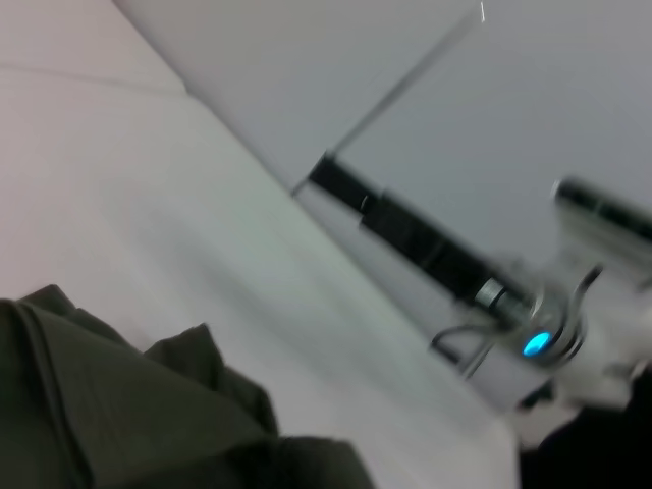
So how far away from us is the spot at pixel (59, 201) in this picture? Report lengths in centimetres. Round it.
42 centimeters
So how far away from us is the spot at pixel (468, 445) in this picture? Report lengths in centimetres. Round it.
62 centimeters
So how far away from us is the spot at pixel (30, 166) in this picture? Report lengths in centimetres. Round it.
42 centimeters
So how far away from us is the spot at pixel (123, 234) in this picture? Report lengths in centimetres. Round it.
44 centimeters
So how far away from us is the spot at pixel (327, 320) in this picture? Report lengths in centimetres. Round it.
59 centimeters
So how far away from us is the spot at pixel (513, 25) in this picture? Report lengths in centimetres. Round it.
68 centimeters
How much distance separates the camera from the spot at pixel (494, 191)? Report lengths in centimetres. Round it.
72 centimeters
